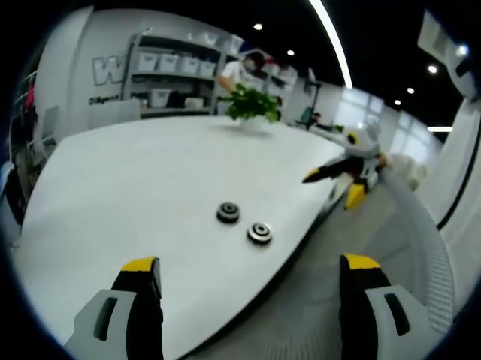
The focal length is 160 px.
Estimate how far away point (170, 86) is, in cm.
209.2
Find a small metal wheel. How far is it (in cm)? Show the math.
Location: (229, 211)
Opposite edges: (216, 213), (239, 213)
Size in the image = 239 - 216 = 23 px
True size ≈ 4.0 cm
Depth = focal length * true size / size in the image = 160 * 4.0 / 23 = 27.8 cm
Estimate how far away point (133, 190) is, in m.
0.299
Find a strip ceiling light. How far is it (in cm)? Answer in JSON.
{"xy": [344, 69], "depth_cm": 264.8}
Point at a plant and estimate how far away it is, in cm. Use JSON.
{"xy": [251, 103], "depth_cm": 83.2}
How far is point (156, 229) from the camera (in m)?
0.232
